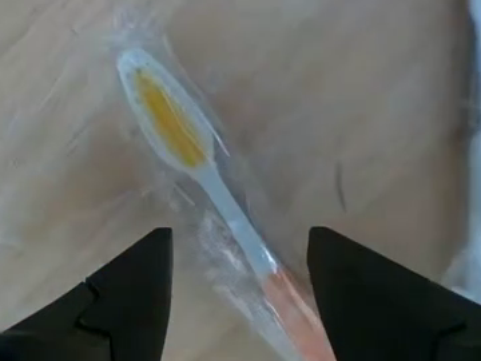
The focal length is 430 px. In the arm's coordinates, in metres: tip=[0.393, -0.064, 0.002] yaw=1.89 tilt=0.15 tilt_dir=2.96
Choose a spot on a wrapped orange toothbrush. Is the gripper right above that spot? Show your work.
Wrapped orange toothbrush: at (229, 211)
Where the gripper would land: (237, 240)
Error right in the image ≈ -0.002 m
Error up in the image ≈ 0.007 m
Image right, in the arm's axes = (cos(yaw), sin(yaw)) = (cos(1.89), sin(1.89)) = (-0.314, 0.949)
Image up, in the arm's axes = (-sin(yaw), cos(yaw)) = (-0.949, -0.314)
Move = error right × image right + error up × image up = -0.002 × (-0.314, 0.949) + 0.007 × (-0.949, -0.314) = (-0.006, -0.004) m
New position = tip + move = (0.393, -0.064) + (-0.006, -0.004) = (0.387, -0.068) m
Length of the move = √((-0.006)² + (-0.004)²) = 0.007 m
Lined up (within 0.02 m)? 0.007 < 0.02, so yes
